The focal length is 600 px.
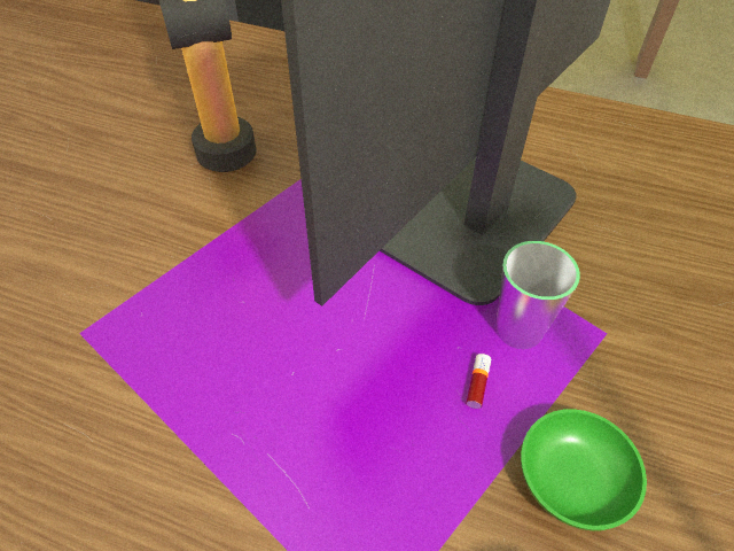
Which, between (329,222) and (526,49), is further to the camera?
(526,49)

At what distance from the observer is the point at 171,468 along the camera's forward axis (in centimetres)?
50.4

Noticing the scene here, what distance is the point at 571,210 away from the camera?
27.31 inches

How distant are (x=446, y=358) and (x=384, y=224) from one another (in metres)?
0.15

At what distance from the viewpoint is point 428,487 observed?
49.5 cm

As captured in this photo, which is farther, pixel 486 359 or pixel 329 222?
pixel 486 359

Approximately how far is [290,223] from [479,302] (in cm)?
23.0

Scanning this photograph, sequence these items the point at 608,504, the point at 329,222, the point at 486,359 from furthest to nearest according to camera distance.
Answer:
the point at 486,359 > the point at 608,504 > the point at 329,222

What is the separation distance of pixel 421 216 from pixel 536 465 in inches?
11.59

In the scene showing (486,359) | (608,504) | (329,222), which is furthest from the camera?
(486,359)

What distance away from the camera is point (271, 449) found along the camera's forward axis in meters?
0.51

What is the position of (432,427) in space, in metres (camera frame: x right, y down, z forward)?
(0.058, 0.133, 0.527)

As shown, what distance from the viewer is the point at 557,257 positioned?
1.760ft

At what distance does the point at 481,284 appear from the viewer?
2.012 feet

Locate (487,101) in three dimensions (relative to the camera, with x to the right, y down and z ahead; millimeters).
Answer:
(109, -156, 537)

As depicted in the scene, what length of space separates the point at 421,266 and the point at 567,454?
0.23 metres

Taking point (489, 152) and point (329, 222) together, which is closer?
point (329, 222)

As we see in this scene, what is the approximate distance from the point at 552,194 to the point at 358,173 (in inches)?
13.96

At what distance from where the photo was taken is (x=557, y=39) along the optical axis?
2.013 feet

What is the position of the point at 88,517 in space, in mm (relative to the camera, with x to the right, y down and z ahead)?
(-221, 192, 480)

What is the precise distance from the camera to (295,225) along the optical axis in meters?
0.68

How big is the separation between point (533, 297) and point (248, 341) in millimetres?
271

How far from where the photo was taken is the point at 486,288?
2.000 feet
